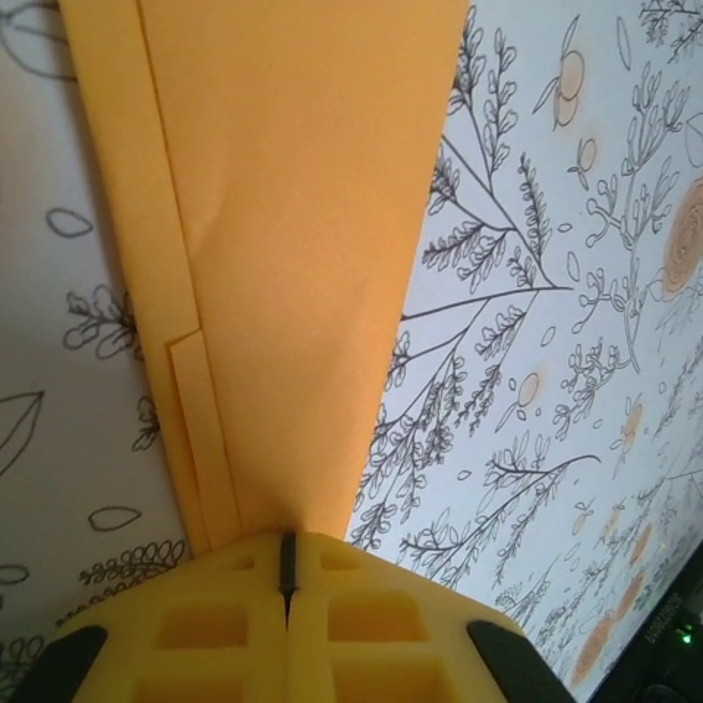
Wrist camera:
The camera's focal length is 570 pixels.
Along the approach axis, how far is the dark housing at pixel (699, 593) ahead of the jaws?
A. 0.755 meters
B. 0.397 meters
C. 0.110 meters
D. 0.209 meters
D

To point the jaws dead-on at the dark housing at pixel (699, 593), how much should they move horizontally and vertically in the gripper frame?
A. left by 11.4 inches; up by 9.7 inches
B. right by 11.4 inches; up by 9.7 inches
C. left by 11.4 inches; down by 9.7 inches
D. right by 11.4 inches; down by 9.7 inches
D

